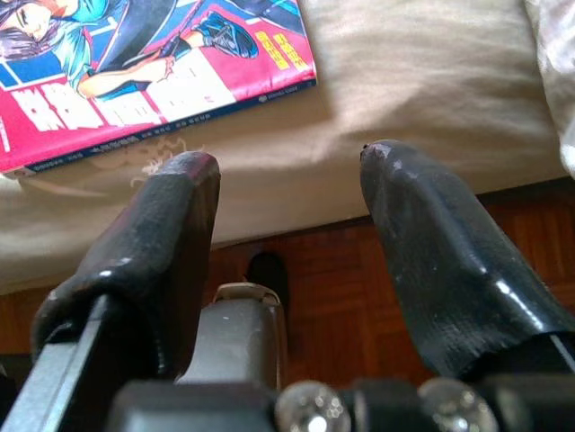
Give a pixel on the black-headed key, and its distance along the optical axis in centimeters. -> This photo doesn't show any black-headed key.
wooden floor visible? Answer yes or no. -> Yes
